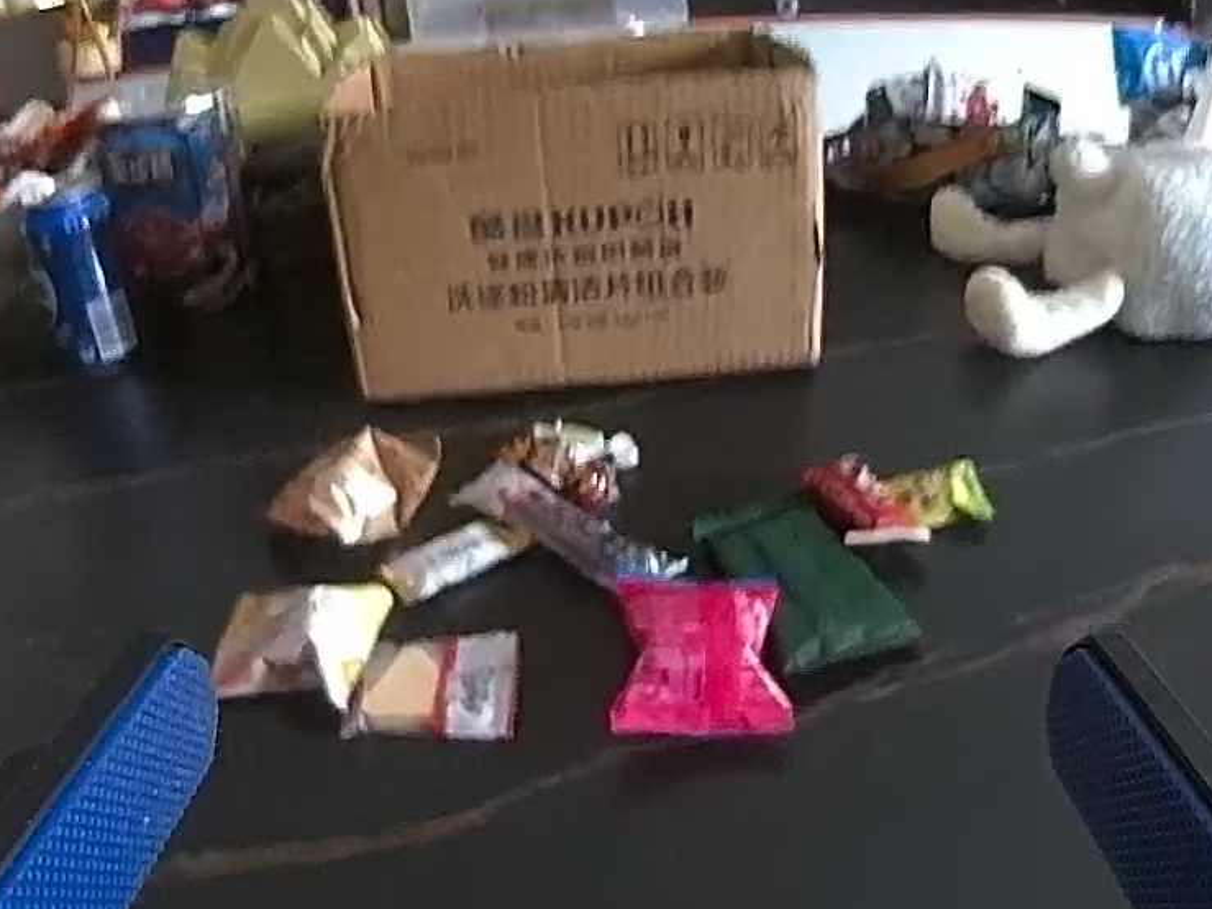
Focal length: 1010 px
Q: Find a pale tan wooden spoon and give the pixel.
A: Not in view
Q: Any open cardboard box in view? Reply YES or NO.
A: YES
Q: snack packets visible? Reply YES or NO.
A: YES
